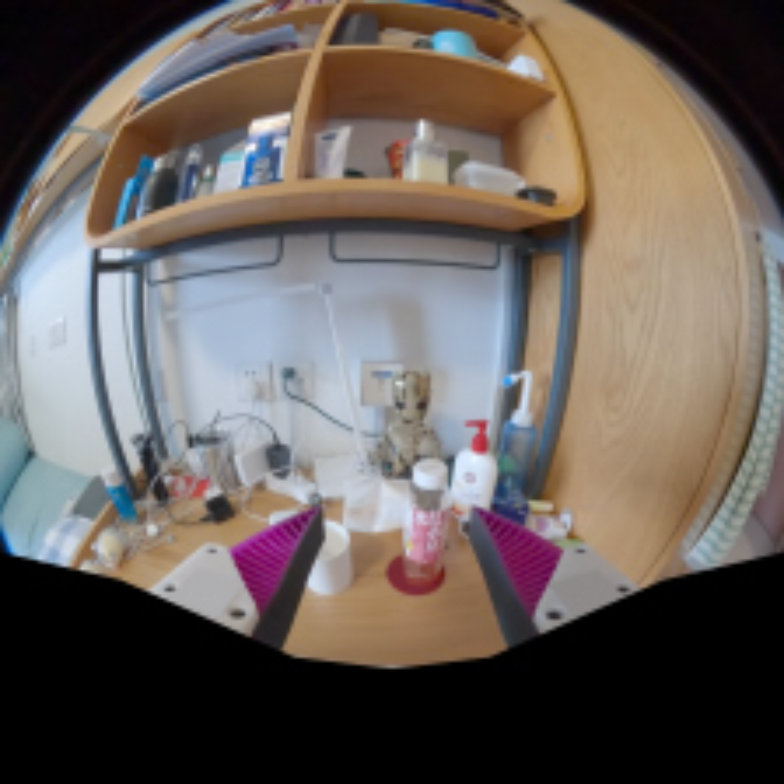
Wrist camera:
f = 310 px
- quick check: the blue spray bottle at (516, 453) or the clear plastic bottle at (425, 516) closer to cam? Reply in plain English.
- The clear plastic bottle, by the look of it.
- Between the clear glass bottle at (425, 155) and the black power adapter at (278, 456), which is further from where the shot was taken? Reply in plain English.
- The more distant is the black power adapter.
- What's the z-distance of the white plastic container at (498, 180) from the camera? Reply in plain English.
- Maybe 315 millimeters.
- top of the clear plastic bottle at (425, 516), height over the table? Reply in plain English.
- It reaches 196 millimeters.
